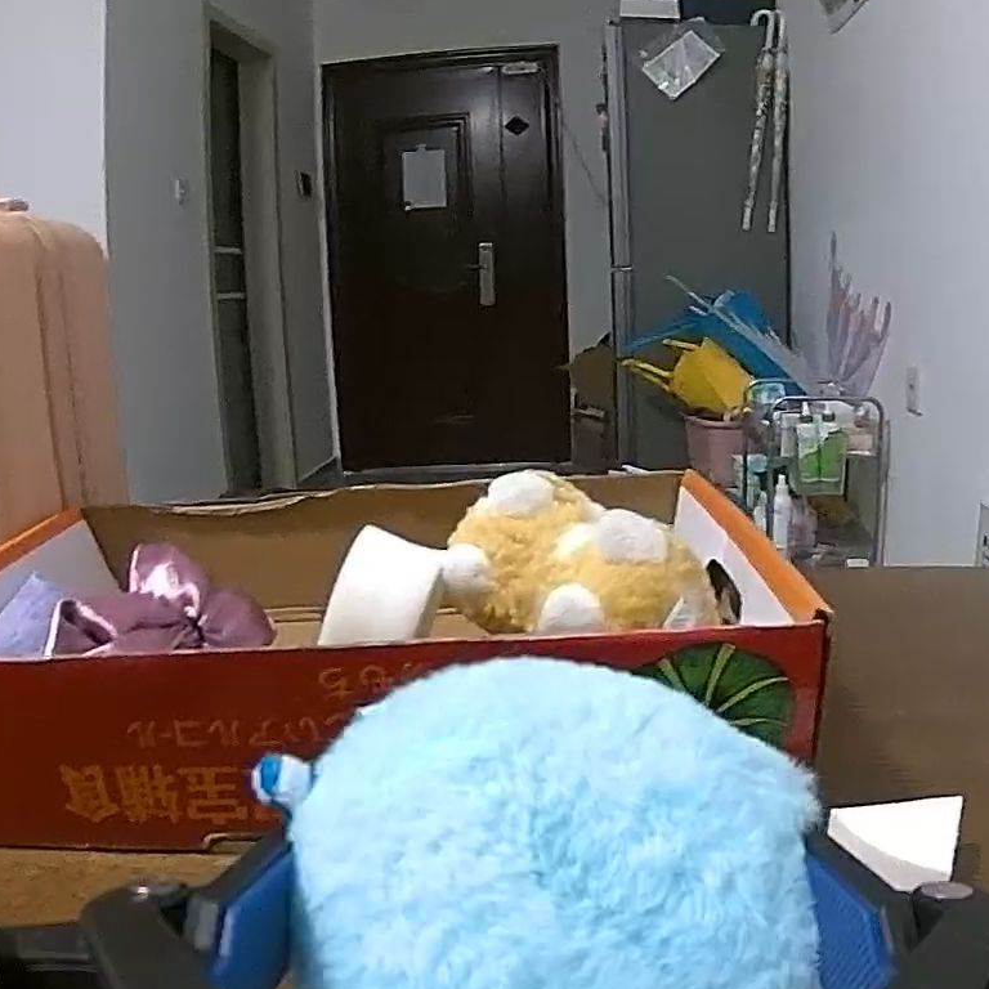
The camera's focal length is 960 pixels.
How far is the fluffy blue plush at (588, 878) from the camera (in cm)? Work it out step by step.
Physical span ≈ 6.5 cm
Opposite edges: (298, 886), (805, 873)
Apparent span = √((805 − 298)² + (886 − 873)²) = 507 px
Distance = focal length × physical span / apparent span = 960 × 6.5 / 507 = 12.3 cm
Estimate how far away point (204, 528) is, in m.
0.466
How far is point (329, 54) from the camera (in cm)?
400.2
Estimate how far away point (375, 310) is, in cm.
447.6
